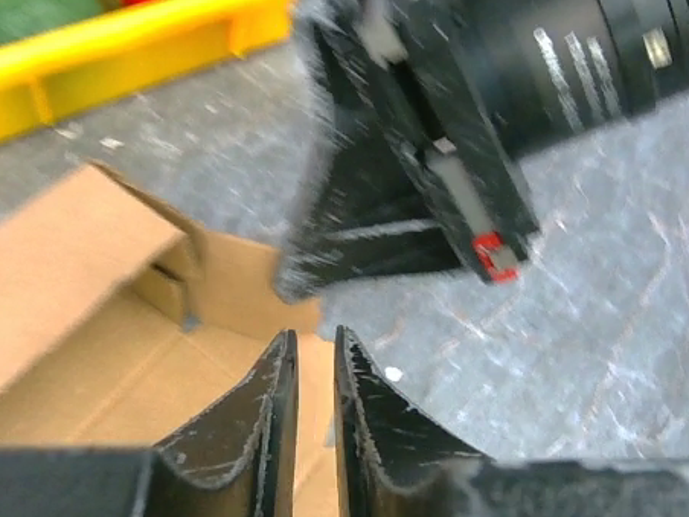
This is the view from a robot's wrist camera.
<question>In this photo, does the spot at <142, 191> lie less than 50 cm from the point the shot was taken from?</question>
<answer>Yep</answer>
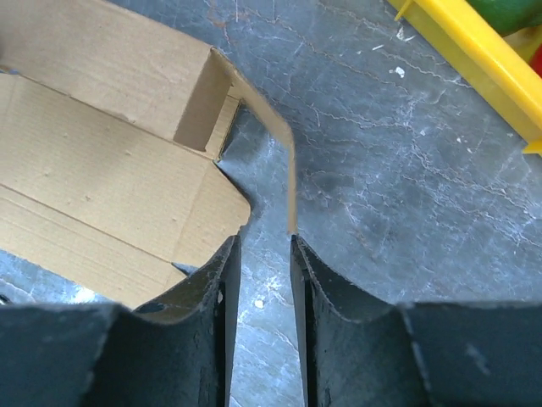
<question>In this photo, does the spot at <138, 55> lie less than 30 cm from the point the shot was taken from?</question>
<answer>Yep</answer>
